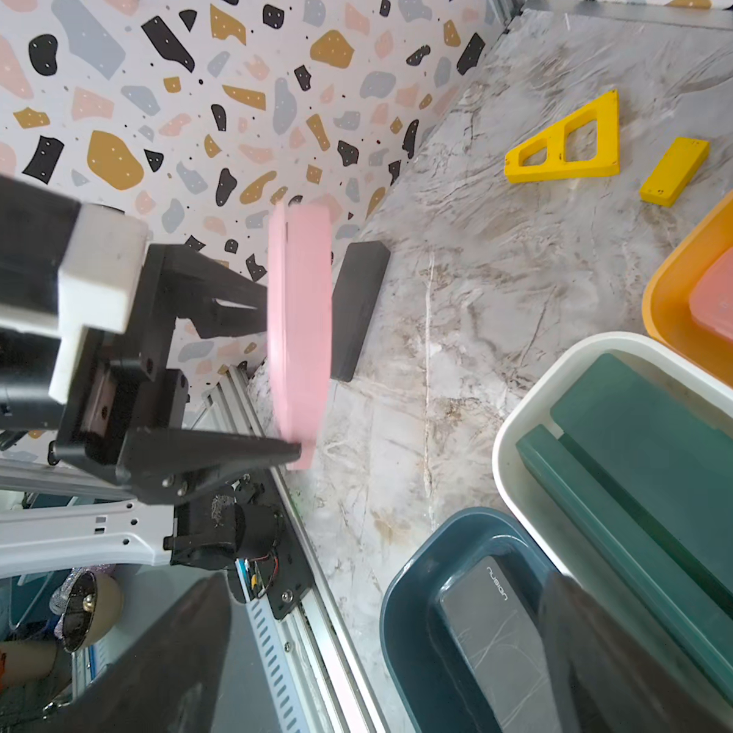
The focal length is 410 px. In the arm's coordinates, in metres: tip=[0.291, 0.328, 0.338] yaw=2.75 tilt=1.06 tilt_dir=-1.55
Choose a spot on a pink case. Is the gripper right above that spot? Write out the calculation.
Pink case: at (299, 225)
Going straight down, the gripper lands at: (617, 592)
Gap right in the image ≈ -0.035 m
Gap up in the image ≈ 0.117 m
Image right, in the arm's axes = (cos(yaw), sin(yaw)) = (cos(2.75), sin(2.75)) = (-0.924, 0.382)
Image up, in the arm's axes = (-sin(yaw), cos(yaw)) = (-0.382, -0.924)
Move = gap right × image right + gap up × image up = -0.035 × (-0.924, 0.382) + 0.117 × (-0.382, -0.924) = (-0.012, -0.121) m
Goal = tip + move = (0.291, 0.328) + (-0.012, -0.121) = (0.279, 0.207) m
Distance to move = √((-0.012)² + (-0.121)²) = 0.122 m
Lined up (within 0.02 m)? 0.122 ≥ 0.02, so no
